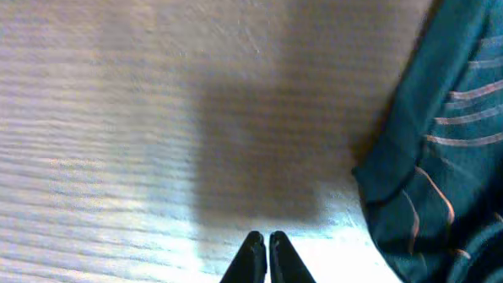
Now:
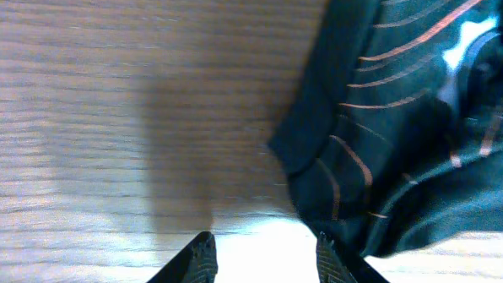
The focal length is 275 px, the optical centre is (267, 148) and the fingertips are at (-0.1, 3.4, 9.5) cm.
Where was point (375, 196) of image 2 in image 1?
[458, 234]
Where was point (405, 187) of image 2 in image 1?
[495, 227]
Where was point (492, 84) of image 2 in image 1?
out of view
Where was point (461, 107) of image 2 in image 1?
out of view
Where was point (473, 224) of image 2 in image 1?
out of view
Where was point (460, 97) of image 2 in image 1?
out of view
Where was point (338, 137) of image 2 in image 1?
[422, 170]
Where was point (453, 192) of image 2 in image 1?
out of view
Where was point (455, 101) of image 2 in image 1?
out of view
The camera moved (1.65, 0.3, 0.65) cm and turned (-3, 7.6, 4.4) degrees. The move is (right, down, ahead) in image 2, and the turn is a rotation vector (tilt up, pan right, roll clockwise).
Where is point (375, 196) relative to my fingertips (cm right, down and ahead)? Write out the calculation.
In image 1: (458, 234)
Lens distortion: small, but there's too little parallax to triangulate reliably
Depth ≈ 9.8 cm
Right of the camera = (x − centre x) × depth / focal length = (375 − 267) × 9.8 / 275 = 3.8 cm
Down from the camera = (y − centre y) × depth / focal length = (196 − 148) × 9.8 / 275 = 1.7 cm
Offset = (right, down, depth) − fingertips = (3.8, 1.7, 9.8) − (-0.1, 3.4, 9.5) = (3.9, -1.7, 0.3) cm
If I closed now, would that point be between the fingertips? maybe
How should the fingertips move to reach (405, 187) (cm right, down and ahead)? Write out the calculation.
In image 1: (495, 227)
Lens distortion: small
With the camera's turn undone = (495, 227) rotated by (3, -7.6, -4.4) degrees = (441, 191)
Parallax in x = 441 − 405 = 36 px
Pixels from centre = 441 − 267 = 174 px
Depth = (focal length × move right − pixels from centre × move ahead) / parallax = (275 × 1.65 − 174 × 0.65) / 36 = (453.75 − 113.1) / 36 = 340.65 / 36 = 9.5 cm
Right of the camera = (x − centre x) × depth / focal length = (405 − 267) × 9.5 / 275 = 4.8 cm
Down from the camera = (y − centre y) × depth / focal length = (187 − 148) × 9.5 / 275 = 1.3 cm
Offset = (right, down, depth) − fingertips = (4.8, 1.3, 9.5) − (-0.1, 3.4, 9.5) = (4.9, -2.1, 0.0) cm
If I closed now, would that point be between the fingertips? no
